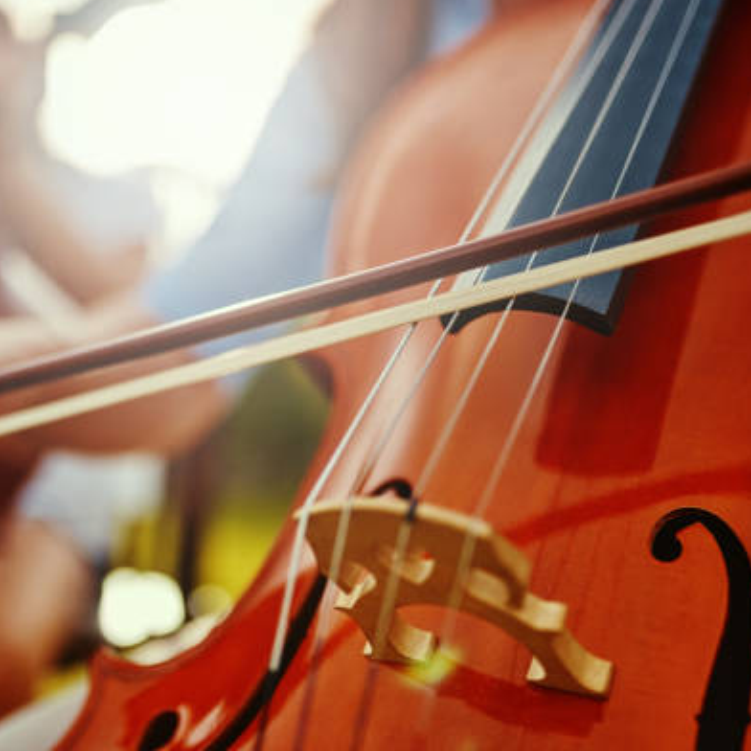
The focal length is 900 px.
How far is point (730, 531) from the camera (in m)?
0.281
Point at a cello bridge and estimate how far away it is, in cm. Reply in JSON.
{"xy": [439, 579], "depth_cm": 25.2}
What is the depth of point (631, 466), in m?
0.299
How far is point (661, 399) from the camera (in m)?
0.313
